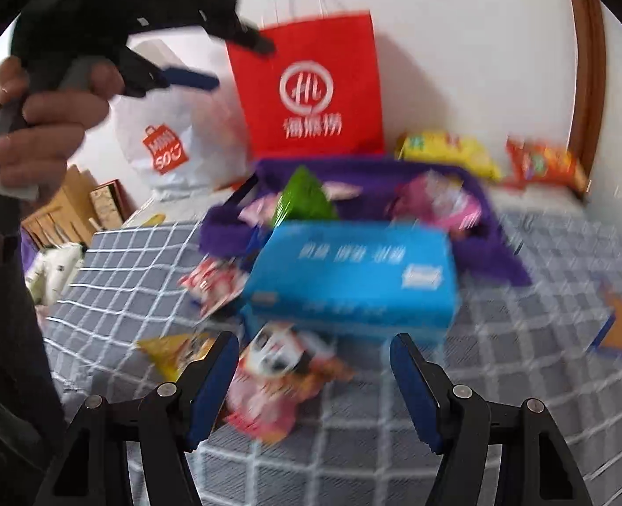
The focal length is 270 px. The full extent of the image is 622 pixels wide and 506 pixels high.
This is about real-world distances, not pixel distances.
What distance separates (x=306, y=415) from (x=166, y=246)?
0.997ft

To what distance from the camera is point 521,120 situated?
0.380m

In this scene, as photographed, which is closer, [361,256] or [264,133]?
[361,256]

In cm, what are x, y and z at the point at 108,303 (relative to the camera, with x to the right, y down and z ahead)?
(-27.4, 6.4, 28.7)

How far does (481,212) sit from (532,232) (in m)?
0.101

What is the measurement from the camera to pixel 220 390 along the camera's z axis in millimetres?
80

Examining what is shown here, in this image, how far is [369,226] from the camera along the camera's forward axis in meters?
0.225

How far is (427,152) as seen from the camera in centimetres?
39.1

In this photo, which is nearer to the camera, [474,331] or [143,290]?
[474,331]

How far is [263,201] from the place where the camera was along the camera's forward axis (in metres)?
0.345

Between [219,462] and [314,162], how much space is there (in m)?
0.415

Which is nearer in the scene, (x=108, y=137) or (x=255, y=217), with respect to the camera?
(x=255, y=217)

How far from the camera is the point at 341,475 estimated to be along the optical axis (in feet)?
0.411

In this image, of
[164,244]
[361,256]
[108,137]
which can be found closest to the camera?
[361,256]

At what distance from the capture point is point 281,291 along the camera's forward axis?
0.627 feet

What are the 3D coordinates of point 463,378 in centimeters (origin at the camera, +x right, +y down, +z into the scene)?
(11.6, 9.3, 16.5)

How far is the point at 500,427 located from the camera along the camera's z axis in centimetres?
5.2

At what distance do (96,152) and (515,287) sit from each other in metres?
1.065

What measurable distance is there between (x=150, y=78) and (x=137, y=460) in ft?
1.015

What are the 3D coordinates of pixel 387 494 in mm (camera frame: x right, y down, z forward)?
(47, 147, 112)

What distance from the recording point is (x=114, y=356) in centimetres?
22.0

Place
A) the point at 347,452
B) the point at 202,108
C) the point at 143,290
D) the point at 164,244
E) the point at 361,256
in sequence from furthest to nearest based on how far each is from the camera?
the point at 202,108, the point at 164,244, the point at 143,290, the point at 361,256, the point at 347,452

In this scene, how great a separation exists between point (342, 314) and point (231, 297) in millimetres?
118
